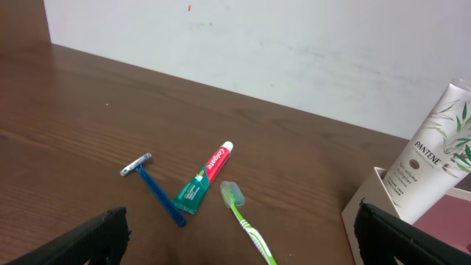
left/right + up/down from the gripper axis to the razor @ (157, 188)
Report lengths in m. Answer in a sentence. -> The in-plane displacement from the gripper axis to the razor @ (157, 188) amounts to 0.099 meters left and 0.121 meters down.
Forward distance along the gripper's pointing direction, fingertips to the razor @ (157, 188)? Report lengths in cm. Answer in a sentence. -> Counting only the direction the gripper points, the razor @ (157, 188) is ahead of the jaw tips by 16.4 centimeters.
